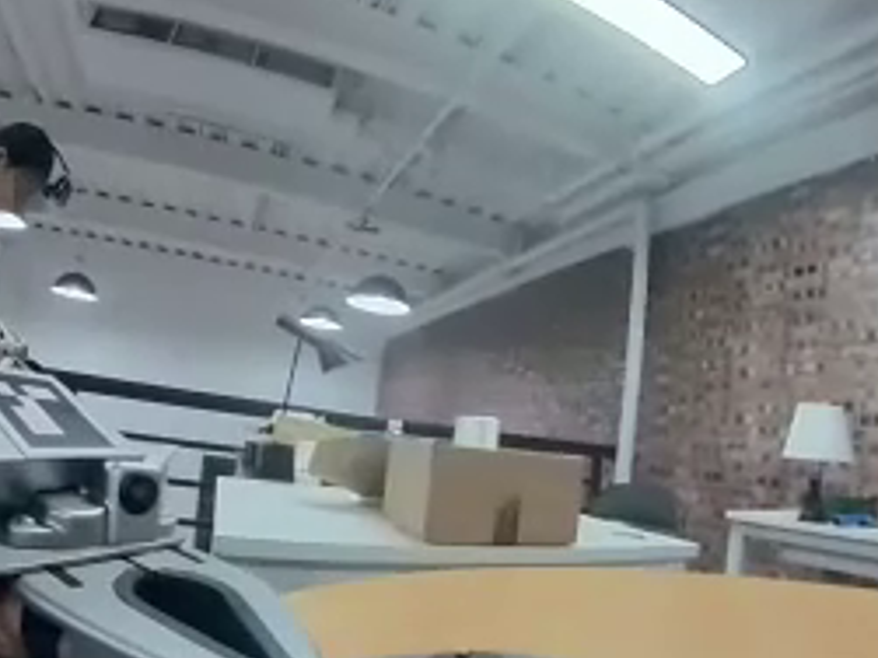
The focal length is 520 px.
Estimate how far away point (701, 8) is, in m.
1.921
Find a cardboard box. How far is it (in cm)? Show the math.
Location: (442, 491)
Endpoints: (477, 545), (488, 451)
Span in the image = sqrt((488 - 477)^2 + (545 - 451)^2) = 95 px
True span: about 12.5 cm
Distance = focal length * true span / span in the image = 520 * 12.5 / 95 = 68.4 cm
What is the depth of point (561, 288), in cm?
379.4
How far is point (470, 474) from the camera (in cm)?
66.6
